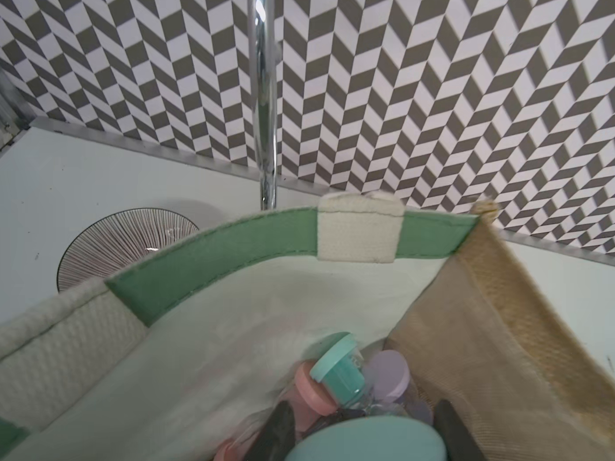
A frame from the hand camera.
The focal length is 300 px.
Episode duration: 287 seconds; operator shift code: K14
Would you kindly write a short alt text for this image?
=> A wrist-camera view into an open fabric bag holding small pastel-coloured items, with a black-and-white patterned wall behind.
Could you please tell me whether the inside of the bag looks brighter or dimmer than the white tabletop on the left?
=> The inside of the bag looks dimmer than the white tabletop, especially towards the bottom.
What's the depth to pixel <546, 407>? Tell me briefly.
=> 0.129 m, roughly.
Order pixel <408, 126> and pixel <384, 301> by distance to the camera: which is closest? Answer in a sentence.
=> Pixel <384, 301> is closest.
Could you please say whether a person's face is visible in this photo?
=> No, there is no person's face visible in this photo.
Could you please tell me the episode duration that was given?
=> The episode duration given was 287 seconds.
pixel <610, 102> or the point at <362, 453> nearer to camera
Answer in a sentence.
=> I'd say the point at <362, 453>.
